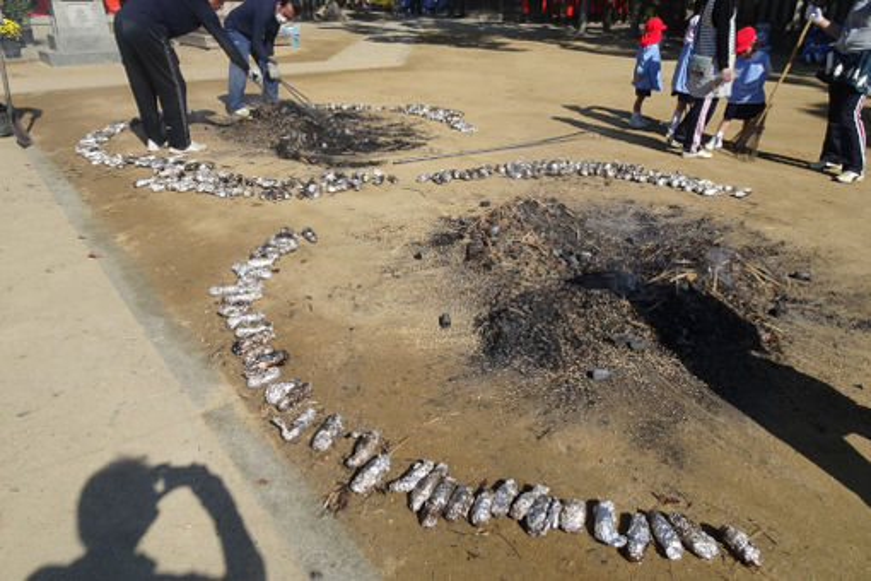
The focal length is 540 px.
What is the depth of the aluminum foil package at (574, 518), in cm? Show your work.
Edge pixels: (572, 498), (572, 533)
Real size ≈ 17.7 cm
Apparent size = 533 - 498 = 35 px
Distance = focal length * real size / apparent size = 540 * 17.7 / 35 = 273.1 cm
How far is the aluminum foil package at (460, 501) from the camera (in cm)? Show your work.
Edge pixels: (467, 485), (452, 521)
Real size ≈ 20.5 cm
Apparent size = sqrt((467 - 452)^2 + (521 - 485)^2) = 39 px
Distance = focal length * real size / apparent size = 540 * 20.5 / 39 = 283.8 cm
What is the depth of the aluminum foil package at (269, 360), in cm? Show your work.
Edge pixels: (245, 367), (289, 354)
Real size ≈ 32.6 cm
Apparent size = sqrt((289 - 245)^2 + (367 - 354)^2) = 46 px
Distance = focal length * real size / apparent size = 540 * 32.6 / 46 = 382.7 cm
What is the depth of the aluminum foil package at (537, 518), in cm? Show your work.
Edge pixels: (541, 496), (538, 536)
Real size ≈ 20.6 cm
Apparent size = sqrt((541 - 538)^2 + (536 - 496)^2) = 40 px
Distance = focal length * real size / apparent size = 540 * 20.6 / 40 = 278.1 cm
